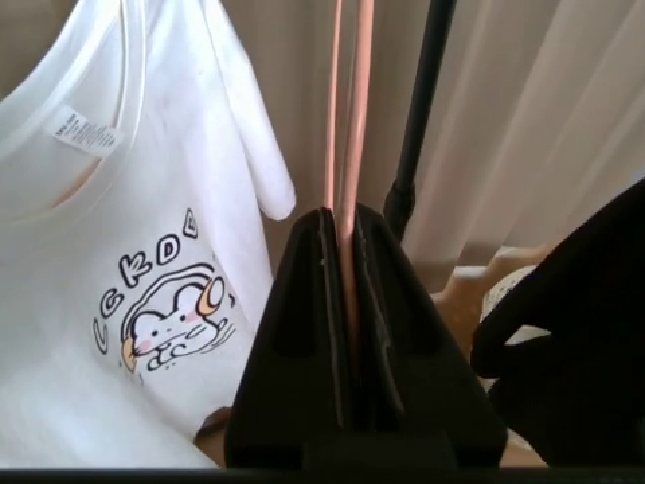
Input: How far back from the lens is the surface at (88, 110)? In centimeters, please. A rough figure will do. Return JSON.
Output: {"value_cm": 29}
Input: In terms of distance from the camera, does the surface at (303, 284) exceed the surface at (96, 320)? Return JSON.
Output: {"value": false}
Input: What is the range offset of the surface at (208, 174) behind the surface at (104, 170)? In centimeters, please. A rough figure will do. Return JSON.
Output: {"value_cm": 15}
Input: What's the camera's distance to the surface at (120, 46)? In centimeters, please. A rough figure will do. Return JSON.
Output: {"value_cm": 31}
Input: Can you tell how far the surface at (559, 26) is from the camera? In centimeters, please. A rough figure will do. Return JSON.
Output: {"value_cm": 68}
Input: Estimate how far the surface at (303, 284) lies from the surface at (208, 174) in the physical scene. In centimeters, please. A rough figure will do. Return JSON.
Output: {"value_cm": 40}
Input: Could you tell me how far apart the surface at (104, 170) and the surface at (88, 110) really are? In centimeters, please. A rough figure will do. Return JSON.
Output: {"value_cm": 4}
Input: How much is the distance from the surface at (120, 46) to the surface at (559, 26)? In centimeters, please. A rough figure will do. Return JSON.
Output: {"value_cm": 66}
